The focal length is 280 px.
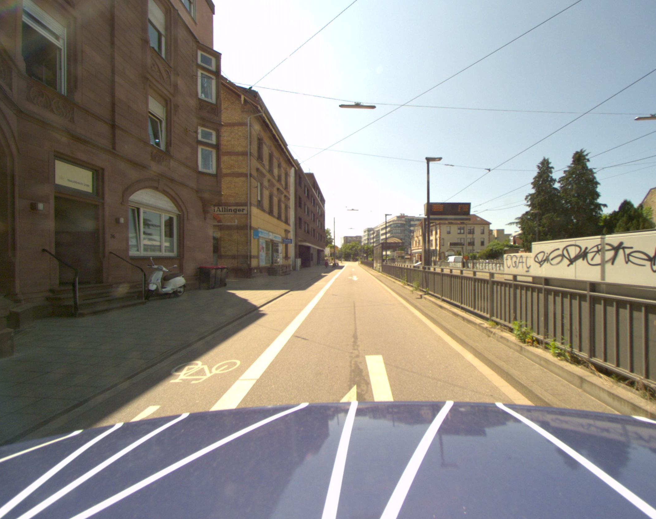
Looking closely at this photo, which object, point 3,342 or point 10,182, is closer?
point 3,342

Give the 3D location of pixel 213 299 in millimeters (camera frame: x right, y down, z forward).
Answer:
(-4262, 1531, 11180)

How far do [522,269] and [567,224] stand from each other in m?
44.4

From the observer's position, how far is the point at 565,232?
127 feet

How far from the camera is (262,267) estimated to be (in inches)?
907

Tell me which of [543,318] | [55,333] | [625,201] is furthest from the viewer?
[625,201]

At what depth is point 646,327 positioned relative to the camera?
2097 millimetres

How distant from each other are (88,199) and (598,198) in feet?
174

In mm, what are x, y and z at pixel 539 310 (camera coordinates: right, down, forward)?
(2802, 668, 3450)

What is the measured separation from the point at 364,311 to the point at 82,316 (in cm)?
705

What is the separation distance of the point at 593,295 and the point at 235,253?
2061cm

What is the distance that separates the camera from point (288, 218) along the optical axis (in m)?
32.7

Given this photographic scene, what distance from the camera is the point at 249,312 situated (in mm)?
8937

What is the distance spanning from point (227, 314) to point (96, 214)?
4628mm

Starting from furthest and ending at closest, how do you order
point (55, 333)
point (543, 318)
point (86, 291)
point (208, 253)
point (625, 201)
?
point (625, 201)
point (208, 253)
point (86, 291)
point (55, 333)
point (543, 318)

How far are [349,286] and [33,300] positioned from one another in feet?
39.5

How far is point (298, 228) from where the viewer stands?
3784 centimetres

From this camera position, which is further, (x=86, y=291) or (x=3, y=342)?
(x=86, y=291)

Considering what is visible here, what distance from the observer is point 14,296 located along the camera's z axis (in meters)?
6.64

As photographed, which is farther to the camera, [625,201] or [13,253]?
[625,201]

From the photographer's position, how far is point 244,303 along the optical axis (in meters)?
10.5

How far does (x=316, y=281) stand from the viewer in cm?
2035

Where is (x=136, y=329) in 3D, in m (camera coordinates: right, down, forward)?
(-4.23, 1.56, 6.77)
